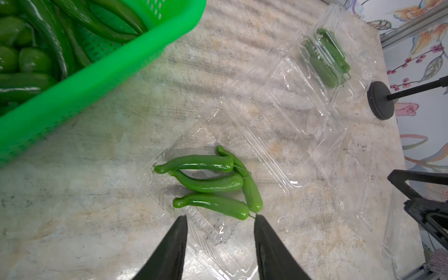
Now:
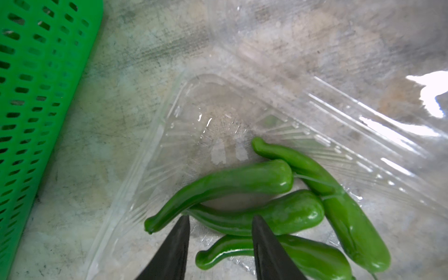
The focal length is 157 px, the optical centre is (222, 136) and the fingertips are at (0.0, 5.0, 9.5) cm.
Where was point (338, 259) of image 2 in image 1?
[244, 206]
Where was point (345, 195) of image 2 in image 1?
[252, 178]
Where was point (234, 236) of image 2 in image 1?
[197, 191]
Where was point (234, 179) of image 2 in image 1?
[207, 159]
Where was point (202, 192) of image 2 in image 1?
[188, 162]
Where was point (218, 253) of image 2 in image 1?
[186, 201]
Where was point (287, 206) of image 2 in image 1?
[229, 177]
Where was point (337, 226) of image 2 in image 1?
[246, 190]
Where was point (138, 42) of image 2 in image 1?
[173, 75]
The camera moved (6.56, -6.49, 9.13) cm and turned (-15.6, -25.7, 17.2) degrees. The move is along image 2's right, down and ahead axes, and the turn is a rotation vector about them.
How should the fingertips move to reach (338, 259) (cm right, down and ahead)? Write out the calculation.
Same point in image 1: (244, 206)
Lens distortion: small
Without the rotation = (244, 206) rotated by (15.6, 25.7, -17.2) degrees = (338, 146)
Parallax in y = 146 − 259 = -113 px
Pixels from centre = 146 − 136 = 10 px
Depth = (focal length × move down − pixels from centre × move ahead) / parallax = (157 × (-6.49) − 10 × 9.13) / (-113) = (-1018.93 − 91.3) / (-113) = -1110.23 / (-113) = 9.8 cm
Right of the camera ≈ 7.3 cm
Down from the camera ≈ 7.2 cm
From the fingertips = (right, down, depth) − fingertips = (7.3, 7.2, 9.8) − (0.0, 5.0, 9.5) = (7.3, 2.2, 0.3) cm
Would closing now pinch that exact spot? no
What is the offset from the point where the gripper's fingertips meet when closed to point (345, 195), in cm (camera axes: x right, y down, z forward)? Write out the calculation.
Same point in image 1: (252, 178)
Lens distortion: small
Without the rotation = (252, 178) rotated by (15.6, 25.7, -17.2) degrees = (343, 114)
Parallax in y = 114 − 195 = -81 px
Pixels from centre = 114 − 136 = -22 px
Depth = (focal length × move down − pixels from centre × move ahead) / parallax = (157 × (-6.49) − (-22) × 9.13) / (-81) = (-1018.93 − (-200.86)) / (-81) = -818.07 / (-81) = 10.1 cm
Right of the camera ≈ 8.0 cm
Down from the camera ≈ 3.6 cm
From the fingertips = (right, down, depth) − fingertips = (8.0, 3.6, 10.1) − (0.0, 5.0, 9.5) = (8.0, -1.4, 0.6) cm
Would closing now pinch that exact spot? no
